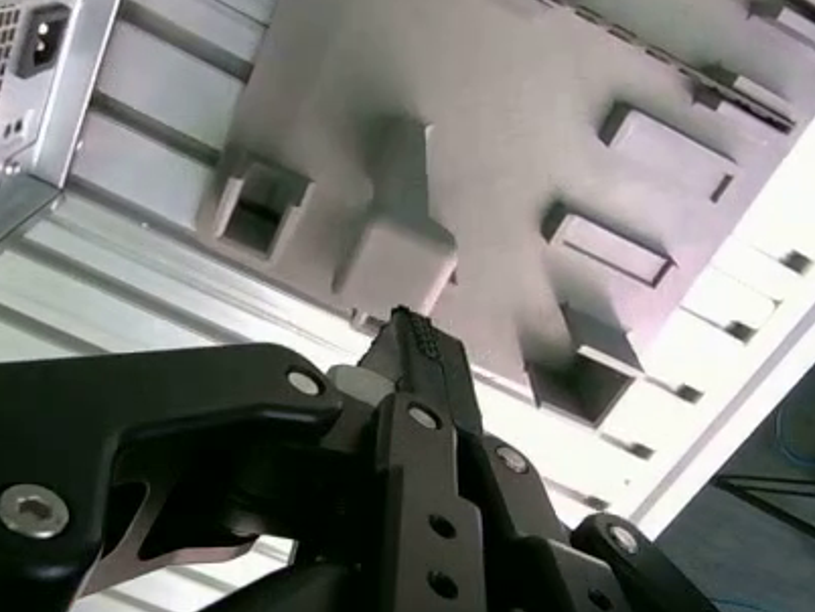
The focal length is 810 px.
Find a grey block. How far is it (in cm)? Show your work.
Location: (641, 138)
Edges: (607, 121), (728, 187)
Size in the image = √((728 − 607)² + (187 − 121)²) = 138 px
Actual size ≈ 5.9 cm
Distance = focal length × actual size ÷ size in the image = 810 × 5.9 ÷ 138 = 34.6 cm
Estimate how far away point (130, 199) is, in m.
0.365
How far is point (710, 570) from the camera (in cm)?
153.7
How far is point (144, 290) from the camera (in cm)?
38.8
